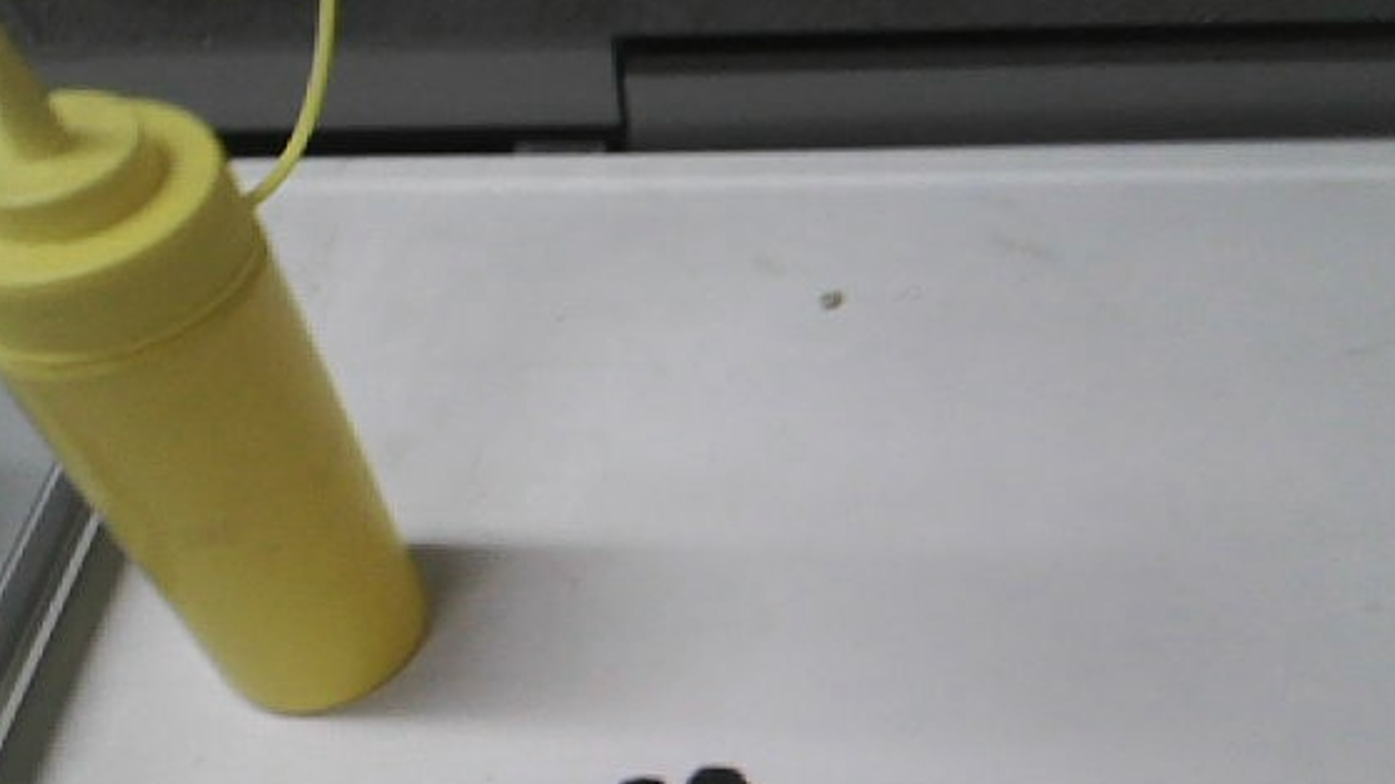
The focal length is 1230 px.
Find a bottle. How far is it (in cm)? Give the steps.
Position in the image: (91, 235)
Edge pixels: (33, 419), (279, 275)
Size in pixels = √((279 − 33)² + (419 − 275)²) = 285 px
Real size ≈ 5.7 cm
Depth = focal length × real size / size in pixels = 1230 × 5.7 / 285 = 24.6 cm
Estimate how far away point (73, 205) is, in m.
0.22
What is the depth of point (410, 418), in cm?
42.5
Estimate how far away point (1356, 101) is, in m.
0.48
